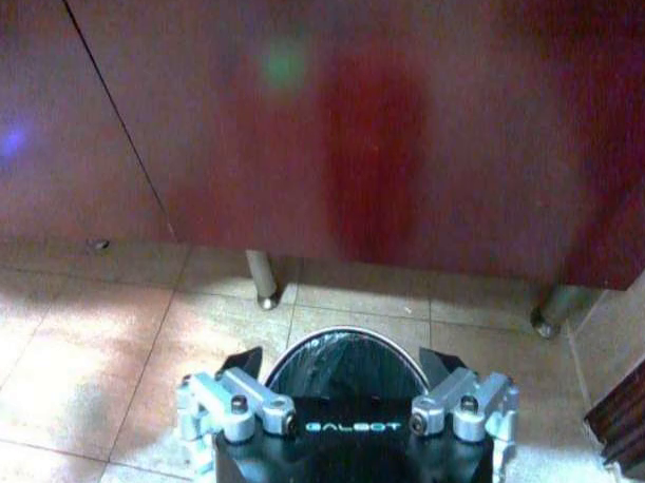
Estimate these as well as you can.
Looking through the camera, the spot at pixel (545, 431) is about six hundred twenty-three millimetres away.
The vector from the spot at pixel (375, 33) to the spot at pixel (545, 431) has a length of six hundred eleven millimetres.
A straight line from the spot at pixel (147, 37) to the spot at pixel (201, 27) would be seventy-four millimetres long.
